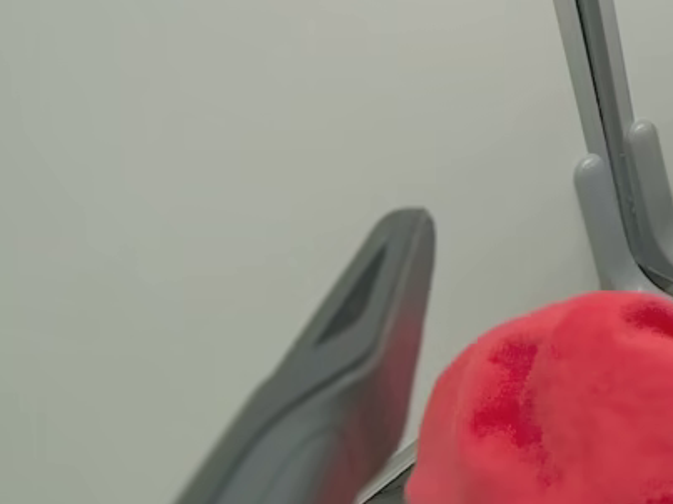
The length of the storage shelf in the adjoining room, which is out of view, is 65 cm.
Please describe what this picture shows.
The picture shows a dark grey gripper finger beside a soft, fuzzy red item, with a grey metal strip and rounded grey prongs at the upper right, all against a plain pale background.

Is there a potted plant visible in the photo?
No, there is not.

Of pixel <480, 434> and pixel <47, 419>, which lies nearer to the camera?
Pixel <480, 434>.

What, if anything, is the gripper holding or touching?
The gripper does not clearly appear to be holding anything, although a soft red item is close to its visible grey finger.

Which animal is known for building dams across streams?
The beaver is known for building dams across streams.

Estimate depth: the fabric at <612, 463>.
~10.1 cm.

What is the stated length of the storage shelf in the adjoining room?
65 cm

